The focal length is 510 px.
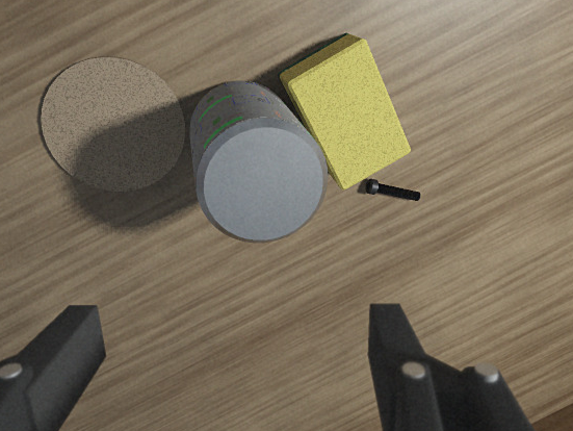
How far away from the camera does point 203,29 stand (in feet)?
1.118

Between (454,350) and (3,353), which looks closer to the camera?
(3,353)

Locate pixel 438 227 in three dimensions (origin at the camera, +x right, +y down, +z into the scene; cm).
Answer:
(13.5, 1.1, 44.7)

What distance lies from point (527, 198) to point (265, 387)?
11.85 inches

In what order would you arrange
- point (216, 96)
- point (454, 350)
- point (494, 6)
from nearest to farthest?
point (216, 96) → point (494, 6) → point (454, 350)

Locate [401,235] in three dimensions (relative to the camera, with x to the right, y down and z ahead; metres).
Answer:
(0.102, 0.018, 0.443)

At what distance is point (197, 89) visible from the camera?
1.168ft

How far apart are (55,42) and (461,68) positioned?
0.942ft

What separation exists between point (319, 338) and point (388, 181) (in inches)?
6.44

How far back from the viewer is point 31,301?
400 mm

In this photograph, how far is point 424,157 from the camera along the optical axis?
41.5 centimetres

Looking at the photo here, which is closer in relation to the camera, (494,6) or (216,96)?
(216,96)

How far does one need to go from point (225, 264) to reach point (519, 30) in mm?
293

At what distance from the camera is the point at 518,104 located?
41.1cm

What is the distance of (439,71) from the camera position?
38.6 cm

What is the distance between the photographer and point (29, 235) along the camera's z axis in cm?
37.7

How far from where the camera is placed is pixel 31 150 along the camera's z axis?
0.352 m

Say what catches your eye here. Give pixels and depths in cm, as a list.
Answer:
- sponge [346,108]: 34.3 cm
- coaster [113,124]: 35.1 cm
- bolt [391,191]: 41.1 cm
- can [255,163]: 27.1 cm
